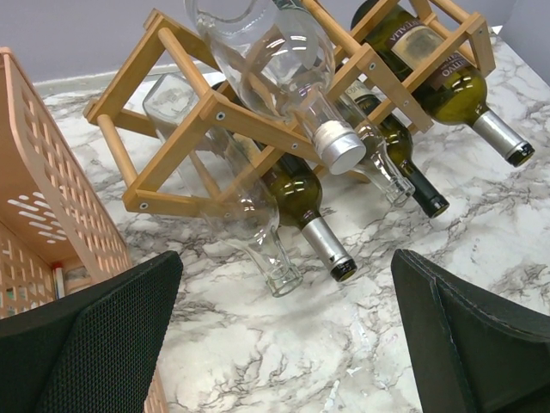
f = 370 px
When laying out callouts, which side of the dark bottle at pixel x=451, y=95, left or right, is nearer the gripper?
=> Left
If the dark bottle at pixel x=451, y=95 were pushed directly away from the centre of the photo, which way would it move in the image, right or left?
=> Right
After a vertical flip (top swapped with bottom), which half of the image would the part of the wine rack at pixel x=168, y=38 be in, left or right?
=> Left
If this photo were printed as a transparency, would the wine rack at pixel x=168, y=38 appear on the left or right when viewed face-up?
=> Left
